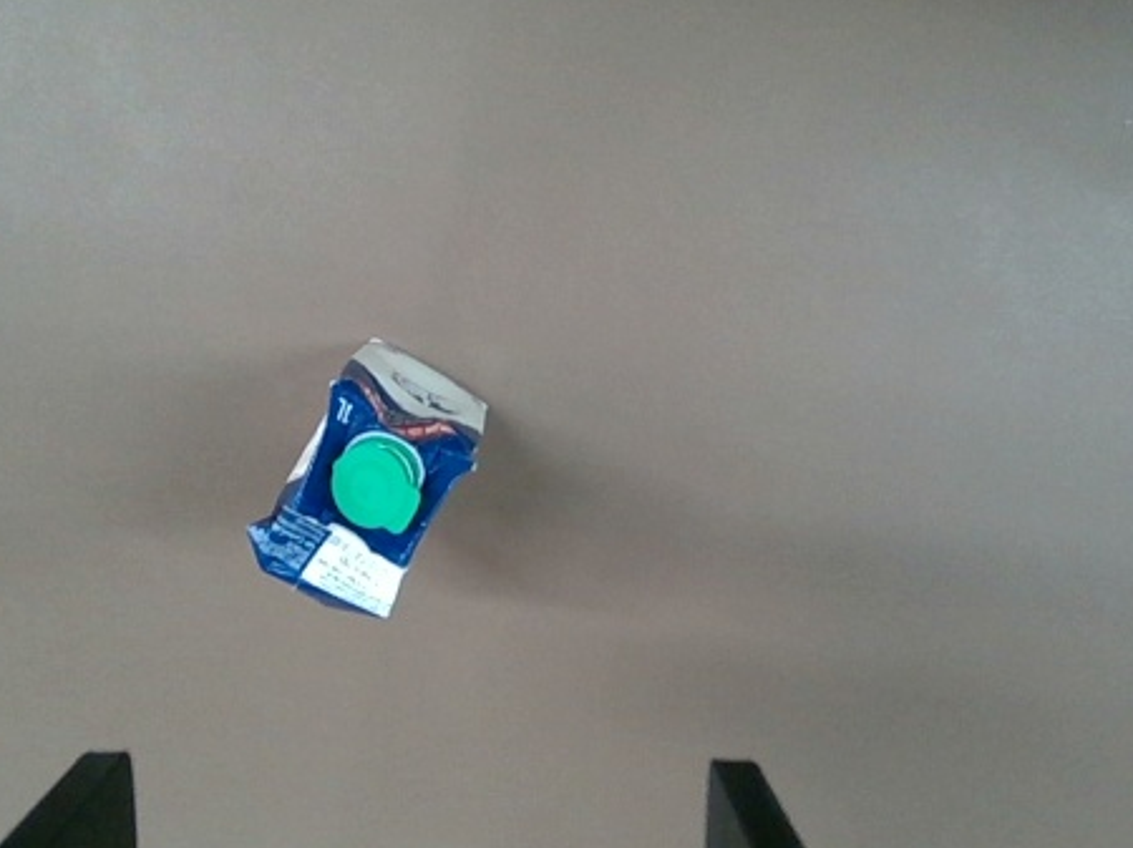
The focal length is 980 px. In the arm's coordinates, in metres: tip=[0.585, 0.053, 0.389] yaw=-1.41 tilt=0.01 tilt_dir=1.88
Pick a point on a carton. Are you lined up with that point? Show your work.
Carton: pixel (376, 481)
Where the gripper would land: (477, 454)
Offset right in the picture ≈ -0.032 m
Offset up in the picture ≈ 0.019 m (as if seen from straight overhead; perspective puts the point's pixel below the landing spot)
Picture right, in the arm's axes = (cos(yaw), sin(yaw)) = (cos(-1.41), sin(-1.41)) = (0.160, -0.987)
Picture up, in the arm's axes = (-sin(yaw), cos(yaw)) = (0.987, 0.160)
Move = offset right × picture right + offset up × picture up = -0.032 × (0.160, -0.987) + 0.019 × (0.987, 0.160) = (0.014, 0.035) m
New position = tip + move = (0.585, 0.053) + (0.014, 0.035) = (0.599, 0.088) m
Length of the move = √(0.014² + 0.035²) = 0.038 m
Lined up (within 0.02 m)? 0.038 ≥ 0.02, so no
